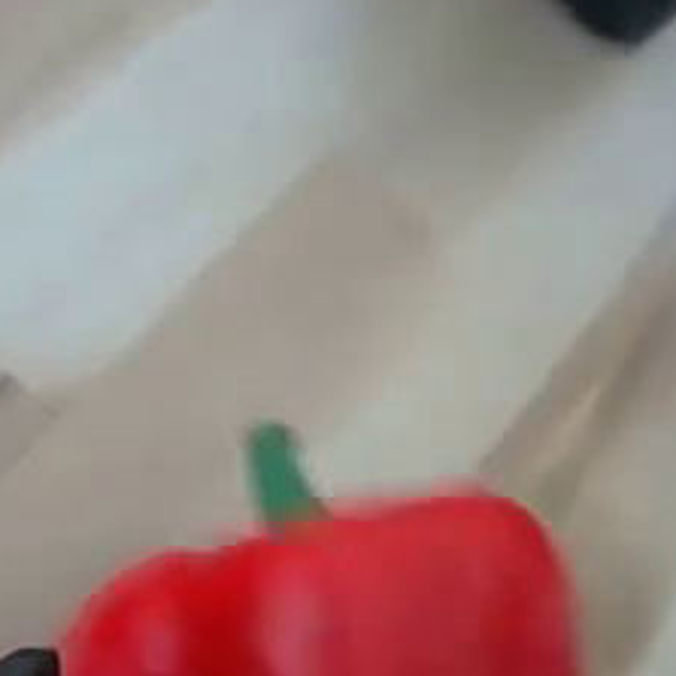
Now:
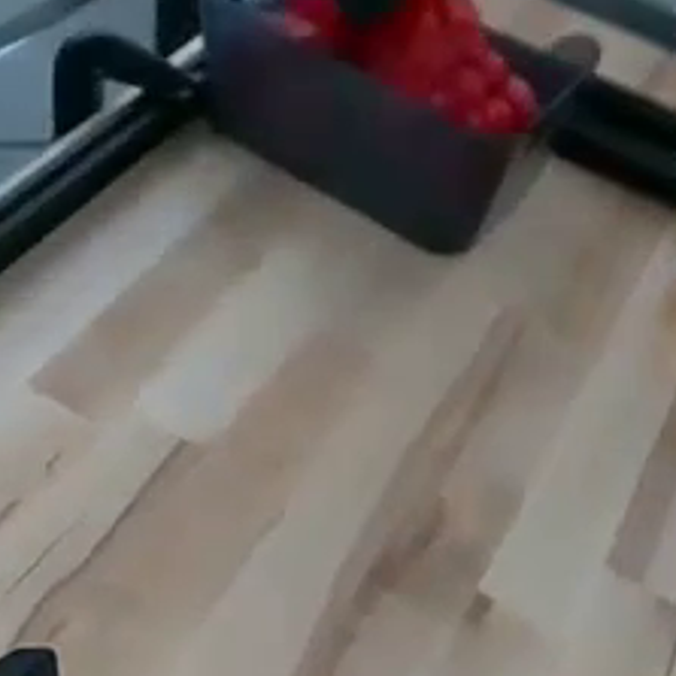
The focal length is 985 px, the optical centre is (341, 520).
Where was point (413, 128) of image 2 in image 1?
out of view
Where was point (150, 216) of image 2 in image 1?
out of view
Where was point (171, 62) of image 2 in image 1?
out of view
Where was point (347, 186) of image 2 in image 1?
out of view
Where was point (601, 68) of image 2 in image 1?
out of view
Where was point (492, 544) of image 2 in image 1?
out of view
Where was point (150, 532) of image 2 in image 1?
out of view
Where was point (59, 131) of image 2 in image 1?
out of view
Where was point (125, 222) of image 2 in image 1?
out of view
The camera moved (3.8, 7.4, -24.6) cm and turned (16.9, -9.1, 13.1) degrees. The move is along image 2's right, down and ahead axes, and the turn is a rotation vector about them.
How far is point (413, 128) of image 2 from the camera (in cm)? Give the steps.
Same point in image 1: out of view, so can't triangulate
Depth by eye ≈ 47.9 cm
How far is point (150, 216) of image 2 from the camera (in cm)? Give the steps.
Same point in image 1: out of view, so can't triangulate
Depth by eye ≈ 51.2 cm
